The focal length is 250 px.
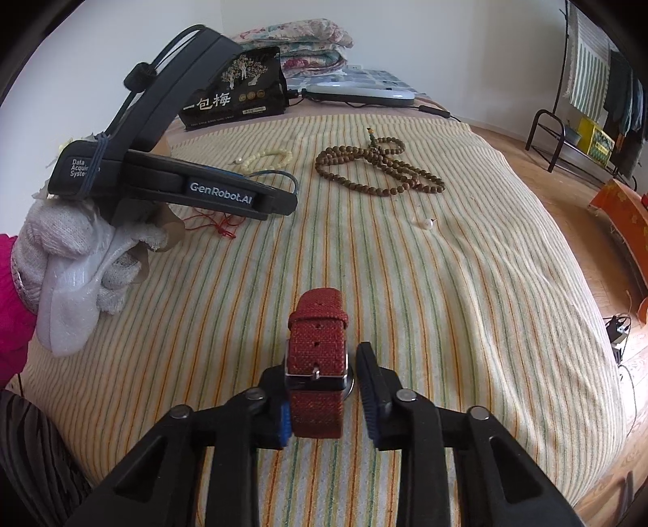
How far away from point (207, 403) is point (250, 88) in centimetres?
50.6

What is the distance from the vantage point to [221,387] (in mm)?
118

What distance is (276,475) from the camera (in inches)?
3.54

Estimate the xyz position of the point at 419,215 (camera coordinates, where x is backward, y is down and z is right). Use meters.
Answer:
(-0.194, -0.056, 0.079)

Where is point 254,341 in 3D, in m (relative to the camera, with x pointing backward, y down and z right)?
(-0.135, 0.034, -0.041)

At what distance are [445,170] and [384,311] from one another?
19.8cm

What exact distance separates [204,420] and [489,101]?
211.7cm

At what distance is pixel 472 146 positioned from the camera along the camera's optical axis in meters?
0.28

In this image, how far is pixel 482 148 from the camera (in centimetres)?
27.8

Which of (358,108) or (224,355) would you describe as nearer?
(224,355)

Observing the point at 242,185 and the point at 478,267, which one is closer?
the point at 242,185

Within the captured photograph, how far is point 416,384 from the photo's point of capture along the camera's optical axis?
0.376 feet

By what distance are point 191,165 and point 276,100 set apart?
40.4cm

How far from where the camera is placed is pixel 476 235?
0.17 m

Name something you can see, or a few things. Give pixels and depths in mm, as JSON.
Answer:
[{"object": "red watch", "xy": [318, 357], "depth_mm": 83}, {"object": "striped blanket", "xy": [466, 292], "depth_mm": 143}]

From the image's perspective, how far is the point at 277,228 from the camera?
18.9 centimetres

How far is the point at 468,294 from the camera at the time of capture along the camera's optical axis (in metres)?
0.14

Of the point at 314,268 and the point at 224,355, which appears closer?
the point at 224,355
